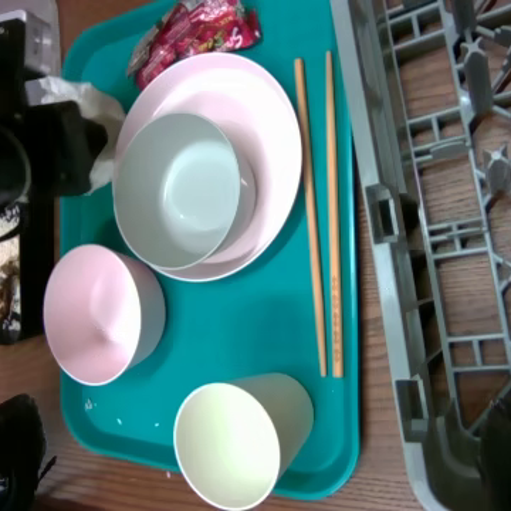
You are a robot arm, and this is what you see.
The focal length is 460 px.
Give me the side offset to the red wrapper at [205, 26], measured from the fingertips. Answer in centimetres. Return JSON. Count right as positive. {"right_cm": -4.7}
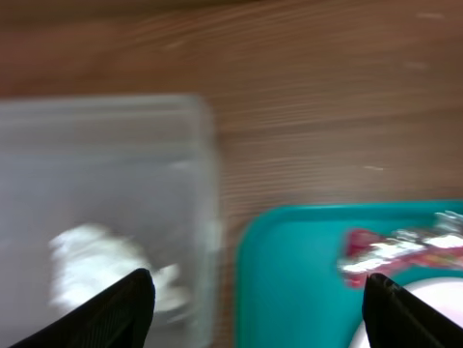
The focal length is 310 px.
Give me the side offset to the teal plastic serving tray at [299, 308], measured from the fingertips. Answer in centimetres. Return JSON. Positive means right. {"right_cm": 3.5}
